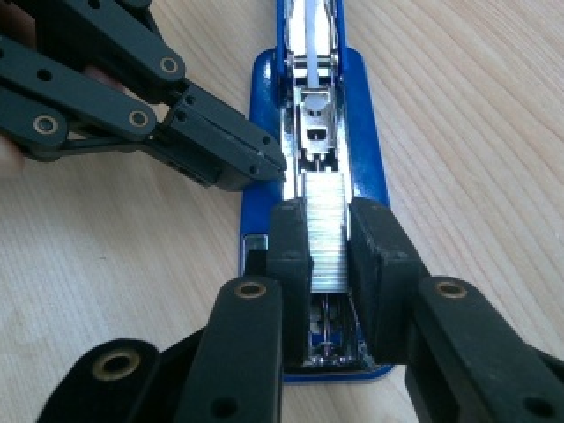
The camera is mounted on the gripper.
- Of the spot at 113,155 and the spot at 316,249, which lies nearer to the camera?
- the spot at 316,249
- Quick sanity check: the spot at 71,178 more than 9 inches out from the camera? (yes/no)
- no
- closer to camera: the spot at 318,147 or the spot at 97,270?
- the spot at 318,147
- Could you work out the distance between the spot at 489,185 and the spot at 97,270? [inches] Roughly is fine. Write numbers in words.
- six inches
- quick check: the spot at 489,185 or the spot at 277,295 closer to cam?
- the spot at 277,295
